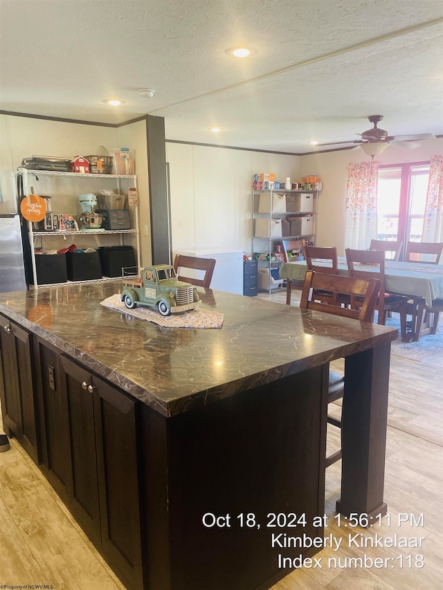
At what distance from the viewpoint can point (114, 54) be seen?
2.65 m

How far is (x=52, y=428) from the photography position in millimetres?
1881

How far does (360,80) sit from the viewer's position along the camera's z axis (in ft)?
10.8

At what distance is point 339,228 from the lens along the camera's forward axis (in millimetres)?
7094

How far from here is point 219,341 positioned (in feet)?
5.11

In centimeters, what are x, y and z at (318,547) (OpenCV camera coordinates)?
(39, 101, 169)

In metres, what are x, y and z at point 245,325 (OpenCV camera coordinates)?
(0.10, 0.13, 1.79)

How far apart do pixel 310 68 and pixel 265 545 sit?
291cm

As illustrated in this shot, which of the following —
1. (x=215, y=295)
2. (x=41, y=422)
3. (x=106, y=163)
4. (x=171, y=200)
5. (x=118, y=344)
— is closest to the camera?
(x=118, y=344)

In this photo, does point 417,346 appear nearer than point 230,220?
Yes

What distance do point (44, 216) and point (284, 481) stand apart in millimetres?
3356

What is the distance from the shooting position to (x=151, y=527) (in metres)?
1.25

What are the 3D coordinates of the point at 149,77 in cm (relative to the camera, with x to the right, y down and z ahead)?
(-52, -158, 307)

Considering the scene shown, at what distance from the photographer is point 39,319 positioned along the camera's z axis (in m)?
1.84

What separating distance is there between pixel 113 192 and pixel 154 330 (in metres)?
3.35

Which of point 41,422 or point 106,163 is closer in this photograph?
point 41,422

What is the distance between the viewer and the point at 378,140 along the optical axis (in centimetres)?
424

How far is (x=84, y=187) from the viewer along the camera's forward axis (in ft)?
15.1

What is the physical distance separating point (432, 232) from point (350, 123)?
2014 mm

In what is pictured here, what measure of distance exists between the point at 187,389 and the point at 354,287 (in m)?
1.16

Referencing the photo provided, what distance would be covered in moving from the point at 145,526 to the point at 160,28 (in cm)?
237

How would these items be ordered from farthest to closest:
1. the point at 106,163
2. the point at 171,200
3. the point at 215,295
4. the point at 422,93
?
the point at 171,200 > the point at 106,163 > the point at 422,93 > the point at 215,295
